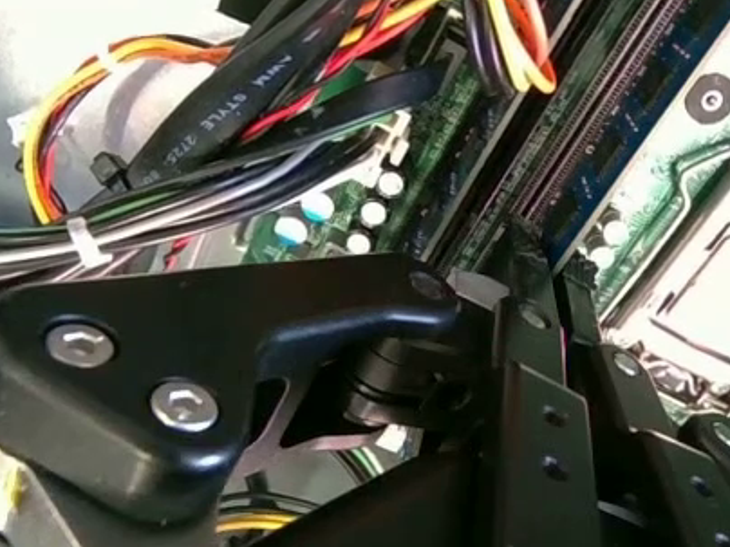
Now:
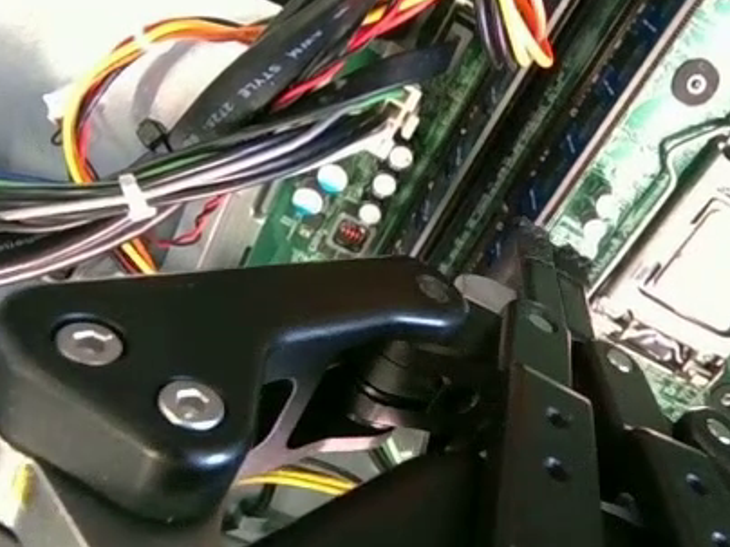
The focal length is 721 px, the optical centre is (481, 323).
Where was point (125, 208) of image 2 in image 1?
[75, 256]
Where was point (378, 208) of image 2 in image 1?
[367, 237]
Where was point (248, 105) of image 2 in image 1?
[212, 138]
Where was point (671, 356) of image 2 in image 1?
[684, 388]
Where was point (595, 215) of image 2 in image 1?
[602, 242]
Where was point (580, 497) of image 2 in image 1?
on the gripper
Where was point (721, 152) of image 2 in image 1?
out of view
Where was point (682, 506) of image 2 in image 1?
on the gripper
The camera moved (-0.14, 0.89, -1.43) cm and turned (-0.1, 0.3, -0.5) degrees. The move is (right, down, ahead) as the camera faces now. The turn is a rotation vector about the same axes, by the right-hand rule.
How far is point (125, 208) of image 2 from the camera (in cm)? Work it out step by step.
In image 1: (75, 256)
Lens distortion: small
With the camera's turn undone = (75, 256) rotated by (0.1, -0.3, 0.5) degrees = (71, 251)
Parallax in x = 71 - 125 = -54 px
Pixels from centre = 71 - 481 = -410 px
Depth = (focal length * move right - pixels from centre * move ahead) / parallax = (721 * (-0.14) - (-410) * (-1.43)) / (-54) = (-100.94 - 586.3) / (-54) = -687.24 / (-54) = 12.7 cm
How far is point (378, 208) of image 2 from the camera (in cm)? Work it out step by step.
In image 1: (367, 237)
Lens distortion: small
With the camera's turn undone = (367, 237) rotated by (0.1, -0.3, 0.5) degrees = (364, 235)
Parallax in y = 235 - 208 = 27 px
Pixels from centre = 235 - 323 = -88 px
Depth = (focal length * move down - pixels from centre * move ahead) / parallax = (721 * 0.89 - (-88) * (-1.43)) / 27 = (641.69 - 125.84) / 27 = 515.85 / 27 = 19.1 cm
